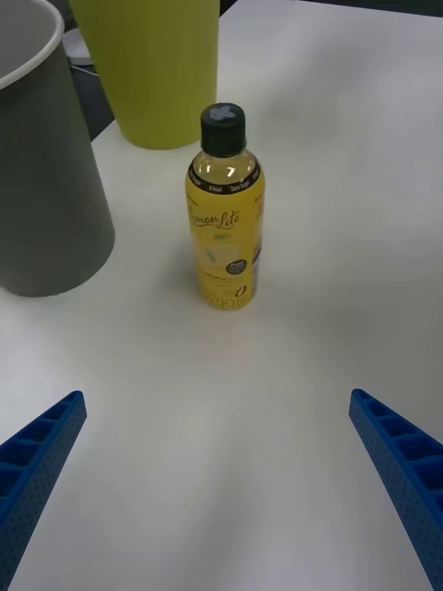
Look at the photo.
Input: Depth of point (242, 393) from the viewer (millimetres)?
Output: 345 millimetres
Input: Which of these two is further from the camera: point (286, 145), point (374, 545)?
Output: point (286, 145)
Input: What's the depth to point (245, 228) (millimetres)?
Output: 291 millimetres
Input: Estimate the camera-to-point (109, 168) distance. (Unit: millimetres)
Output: 538 millimetres
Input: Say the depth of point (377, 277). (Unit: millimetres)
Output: 411 millimetres
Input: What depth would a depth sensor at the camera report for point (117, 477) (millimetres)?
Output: 310 millimetres
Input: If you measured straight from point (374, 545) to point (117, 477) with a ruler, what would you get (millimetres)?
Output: 213 millimetres
